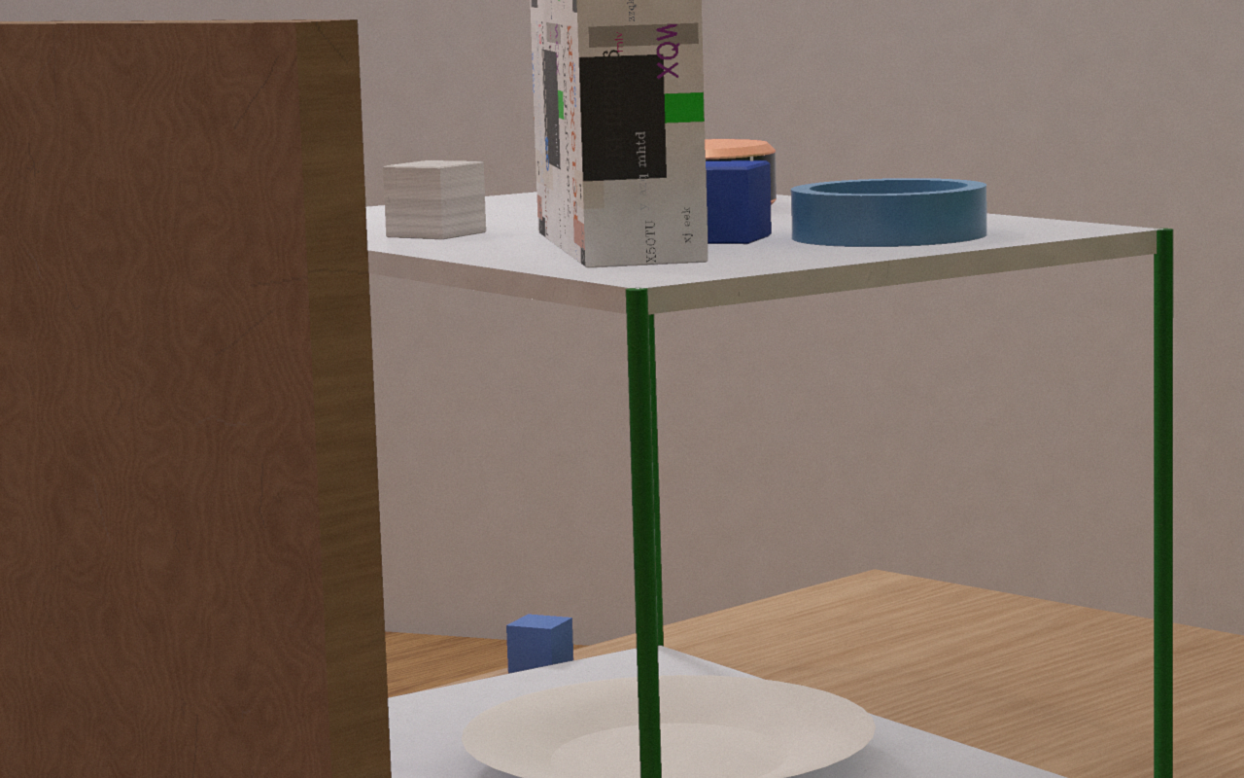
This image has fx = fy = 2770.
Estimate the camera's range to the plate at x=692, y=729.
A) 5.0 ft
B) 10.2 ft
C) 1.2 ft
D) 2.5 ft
A
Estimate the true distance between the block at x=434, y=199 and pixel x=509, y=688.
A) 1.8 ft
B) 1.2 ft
B
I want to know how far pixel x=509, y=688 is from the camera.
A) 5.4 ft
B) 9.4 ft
A
